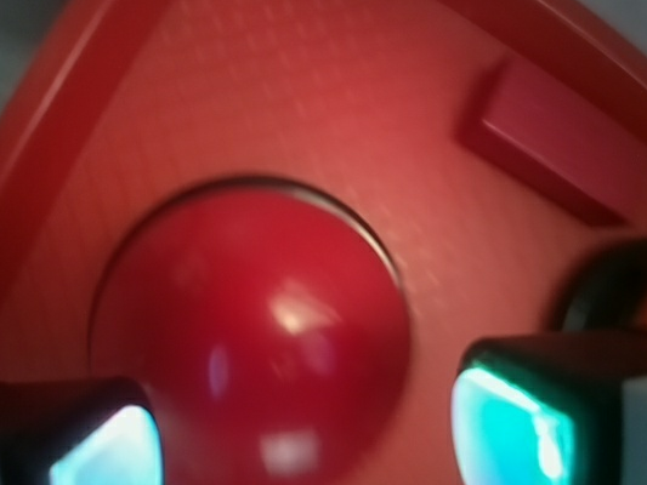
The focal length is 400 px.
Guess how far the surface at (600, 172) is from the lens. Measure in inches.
The depth is 5.0 in.
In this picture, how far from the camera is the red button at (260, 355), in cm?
Looks like 8.4 cm.
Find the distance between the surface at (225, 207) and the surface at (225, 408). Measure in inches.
The distance is about 1.7 in.
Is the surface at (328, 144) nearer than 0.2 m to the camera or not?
Yes.
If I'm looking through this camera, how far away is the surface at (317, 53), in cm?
Looks like 12.7 cm.
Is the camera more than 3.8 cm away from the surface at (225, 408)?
Yes.
